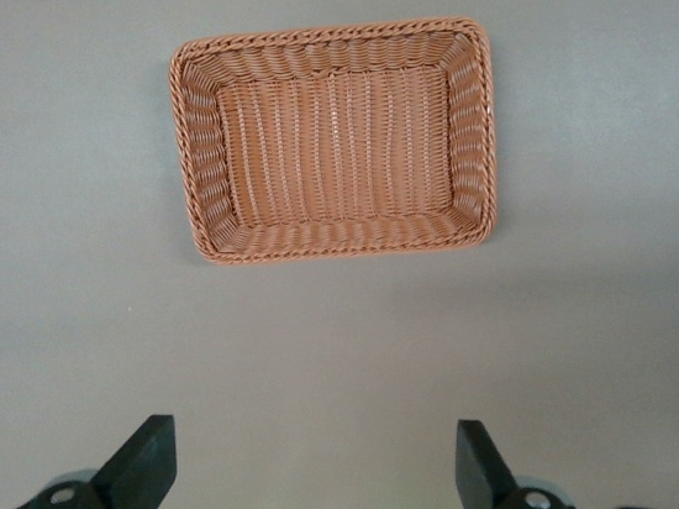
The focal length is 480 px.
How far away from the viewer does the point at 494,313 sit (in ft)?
2.024

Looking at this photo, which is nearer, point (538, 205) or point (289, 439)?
point (538, 205)

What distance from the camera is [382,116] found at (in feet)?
1.901

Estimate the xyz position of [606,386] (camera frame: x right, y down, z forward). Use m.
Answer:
(0.359, 0.177, 0.629)

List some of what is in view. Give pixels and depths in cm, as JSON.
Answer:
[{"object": "table", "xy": [315, 458], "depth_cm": 66.2}]

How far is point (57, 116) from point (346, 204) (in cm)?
37.0

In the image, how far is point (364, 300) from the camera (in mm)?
620

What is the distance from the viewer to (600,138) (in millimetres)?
575

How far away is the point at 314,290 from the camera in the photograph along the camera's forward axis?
0.620m

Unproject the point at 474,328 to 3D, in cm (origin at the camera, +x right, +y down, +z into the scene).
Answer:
(17.7, 9.6, 62.1)

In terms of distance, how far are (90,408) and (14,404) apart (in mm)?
107

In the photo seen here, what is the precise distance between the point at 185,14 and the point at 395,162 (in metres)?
0.302

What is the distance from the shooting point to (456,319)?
620 mm

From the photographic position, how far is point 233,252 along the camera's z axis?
561mm

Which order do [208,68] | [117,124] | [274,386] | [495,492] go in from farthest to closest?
1. [274,386]
2. [117,124]
3. [208,68]
4. [495,492]

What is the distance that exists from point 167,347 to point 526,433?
0.502 m

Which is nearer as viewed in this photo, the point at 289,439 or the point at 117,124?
the point at 117,124

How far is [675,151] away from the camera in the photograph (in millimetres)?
574
